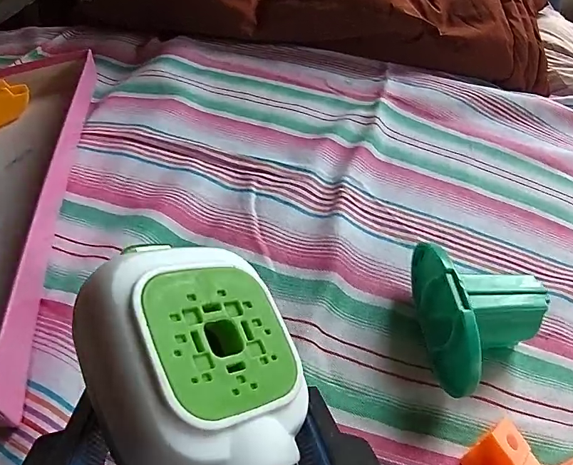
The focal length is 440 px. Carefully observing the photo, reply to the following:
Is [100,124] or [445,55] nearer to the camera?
[100,124]

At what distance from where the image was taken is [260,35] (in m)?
0.38

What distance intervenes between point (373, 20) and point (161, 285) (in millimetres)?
364

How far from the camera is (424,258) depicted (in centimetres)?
20.0

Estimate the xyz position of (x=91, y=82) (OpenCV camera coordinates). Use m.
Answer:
(-0.147, -0.122, 0.306)

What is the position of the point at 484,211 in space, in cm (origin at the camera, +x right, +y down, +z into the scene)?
(13.0, -1.6, 26.4)

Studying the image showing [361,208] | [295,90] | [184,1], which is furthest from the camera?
[184,1]

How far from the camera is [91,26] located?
16.87 inches

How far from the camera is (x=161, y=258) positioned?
96mm

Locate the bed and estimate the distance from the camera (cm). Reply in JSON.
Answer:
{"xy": [346, 181], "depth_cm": 26.0}

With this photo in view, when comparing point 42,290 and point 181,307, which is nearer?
point 181,307

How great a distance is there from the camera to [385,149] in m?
0.29

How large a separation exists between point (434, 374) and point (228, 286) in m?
0.12

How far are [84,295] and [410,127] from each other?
28.0 cm

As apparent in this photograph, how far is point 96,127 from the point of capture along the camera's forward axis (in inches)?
11.11

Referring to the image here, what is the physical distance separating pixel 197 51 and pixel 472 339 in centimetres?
32.9

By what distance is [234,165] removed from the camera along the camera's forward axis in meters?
0.26

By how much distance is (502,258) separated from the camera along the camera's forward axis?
0.782 feet
